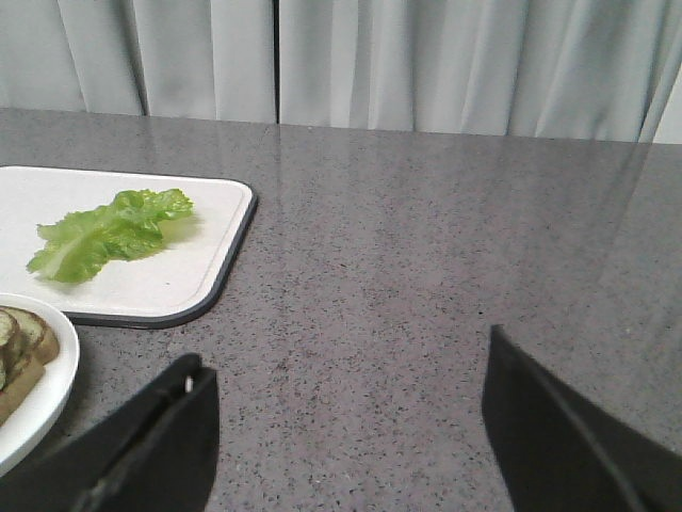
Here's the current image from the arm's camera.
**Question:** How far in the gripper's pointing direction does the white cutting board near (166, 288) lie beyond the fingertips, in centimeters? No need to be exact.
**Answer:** 29 cm

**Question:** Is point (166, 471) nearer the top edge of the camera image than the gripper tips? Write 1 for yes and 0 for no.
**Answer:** 0

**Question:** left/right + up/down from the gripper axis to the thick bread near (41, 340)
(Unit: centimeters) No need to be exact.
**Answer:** Left: 20 cm and down: 11 cm

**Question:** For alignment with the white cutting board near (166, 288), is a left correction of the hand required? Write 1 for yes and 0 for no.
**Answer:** 1

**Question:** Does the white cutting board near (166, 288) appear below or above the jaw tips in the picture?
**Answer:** Above

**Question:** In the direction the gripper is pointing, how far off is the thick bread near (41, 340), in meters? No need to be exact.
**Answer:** 0.21 m

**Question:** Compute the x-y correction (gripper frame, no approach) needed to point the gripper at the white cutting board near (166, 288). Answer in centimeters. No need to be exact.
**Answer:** Left: 14 cm and down: 11 cm

